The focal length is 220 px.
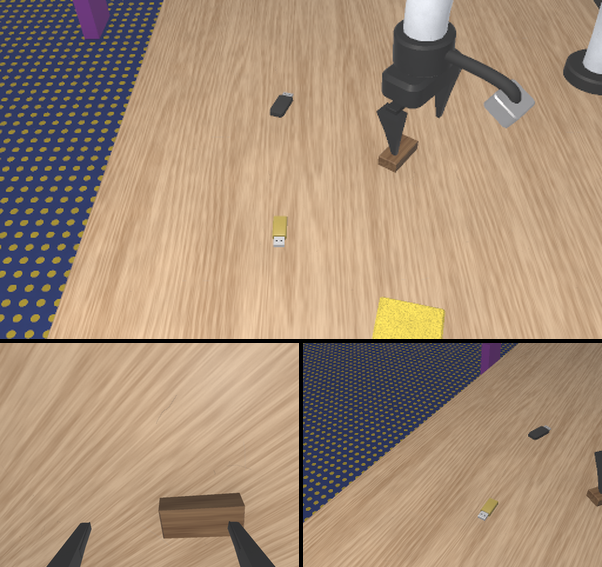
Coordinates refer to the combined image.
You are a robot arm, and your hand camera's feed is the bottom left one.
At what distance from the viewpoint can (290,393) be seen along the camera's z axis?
0.371ft

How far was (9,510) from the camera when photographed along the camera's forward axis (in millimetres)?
175

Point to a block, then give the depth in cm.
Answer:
(200, 515), 13.8 cm

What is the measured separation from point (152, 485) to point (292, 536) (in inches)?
4.35

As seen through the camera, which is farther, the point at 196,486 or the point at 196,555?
the point at 196,555

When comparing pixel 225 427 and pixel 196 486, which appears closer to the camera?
pixel 225 427

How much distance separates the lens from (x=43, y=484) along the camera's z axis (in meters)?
0.16

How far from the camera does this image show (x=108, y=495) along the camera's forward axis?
158 millimetres

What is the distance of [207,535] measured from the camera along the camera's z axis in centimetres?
14.5

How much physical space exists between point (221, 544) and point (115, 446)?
11.2 cm

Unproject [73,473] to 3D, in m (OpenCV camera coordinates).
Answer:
(-0.052, 0.013, 0.152)

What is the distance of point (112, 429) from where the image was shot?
133 mm

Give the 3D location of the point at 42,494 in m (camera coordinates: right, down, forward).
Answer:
(-0.079, 0.029, 0.164)

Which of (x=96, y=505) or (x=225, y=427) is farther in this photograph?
(x=96, y=505)

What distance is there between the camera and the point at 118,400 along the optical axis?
0.12 meters

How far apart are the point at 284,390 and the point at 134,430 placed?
8.4 cm

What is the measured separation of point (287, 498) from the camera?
0.470 feet

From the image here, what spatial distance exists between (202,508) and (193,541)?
0.159 feet
